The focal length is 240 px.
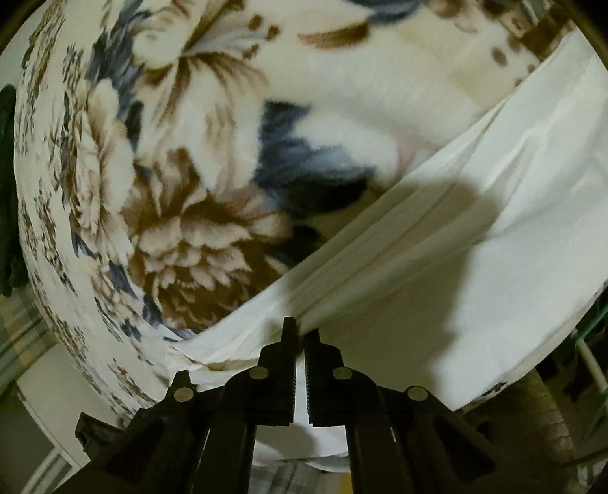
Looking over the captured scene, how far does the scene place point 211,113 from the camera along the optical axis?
11.1 cm

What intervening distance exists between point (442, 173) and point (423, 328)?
3.07 inches

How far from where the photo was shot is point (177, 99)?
11.1cm

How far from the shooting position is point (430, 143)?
9.2 centimetres

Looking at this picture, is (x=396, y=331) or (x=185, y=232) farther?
(x=185, y=232)

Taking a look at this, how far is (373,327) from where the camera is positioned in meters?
0.119

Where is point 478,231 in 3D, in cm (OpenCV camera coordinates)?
(7.5, -0.8, 8.5)

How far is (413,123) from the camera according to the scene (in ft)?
0.300

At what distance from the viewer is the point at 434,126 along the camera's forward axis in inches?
3.50

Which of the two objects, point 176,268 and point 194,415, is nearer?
point 194,415

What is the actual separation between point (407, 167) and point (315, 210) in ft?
0.162

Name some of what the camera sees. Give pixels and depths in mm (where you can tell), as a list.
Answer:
- dark green cloth (2, 191)
- floral blanket (175, 160): 128 mm
- pants (478, 215): 83 mm

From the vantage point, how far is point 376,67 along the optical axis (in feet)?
0.279

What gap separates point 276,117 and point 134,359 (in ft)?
1.215

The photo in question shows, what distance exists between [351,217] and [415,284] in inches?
1.76

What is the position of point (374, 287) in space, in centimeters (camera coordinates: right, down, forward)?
(3.1, 1.8, 10.3)

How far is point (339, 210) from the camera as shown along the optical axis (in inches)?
4.53

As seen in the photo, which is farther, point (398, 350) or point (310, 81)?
point (398, 350)
